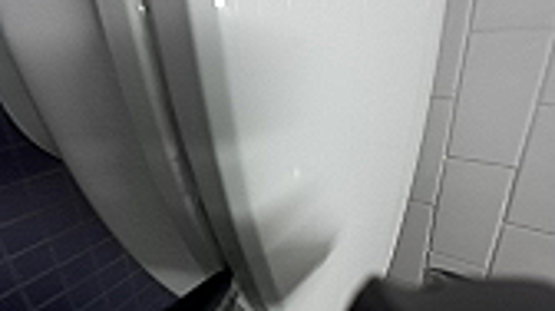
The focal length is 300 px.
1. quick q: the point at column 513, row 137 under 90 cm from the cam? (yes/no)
yes
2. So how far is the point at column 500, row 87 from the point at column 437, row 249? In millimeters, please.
Best guess: 241 mm.
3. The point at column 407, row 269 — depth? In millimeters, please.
That's 481 mm.
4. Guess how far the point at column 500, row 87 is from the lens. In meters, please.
The depth is 0.350 m.
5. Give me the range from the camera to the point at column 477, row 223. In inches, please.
Roughly 15.9 in from the viewpoint.
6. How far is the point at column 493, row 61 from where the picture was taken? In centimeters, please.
34.7 cm.
